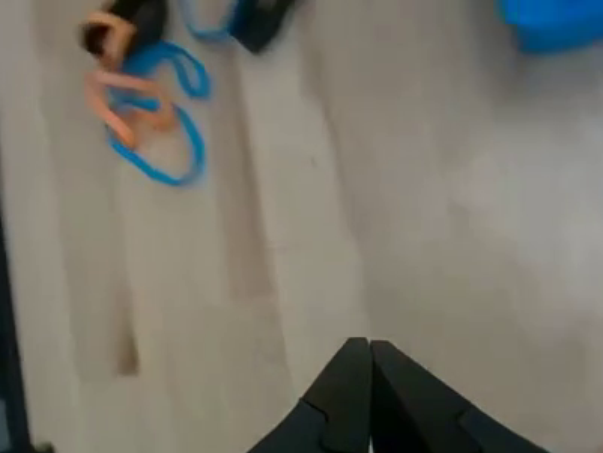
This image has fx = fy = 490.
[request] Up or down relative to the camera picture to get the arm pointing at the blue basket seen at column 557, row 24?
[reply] Up
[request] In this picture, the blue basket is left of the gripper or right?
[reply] Right
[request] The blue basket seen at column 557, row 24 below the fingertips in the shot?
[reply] No
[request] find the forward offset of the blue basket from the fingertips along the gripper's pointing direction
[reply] 0.09 metres
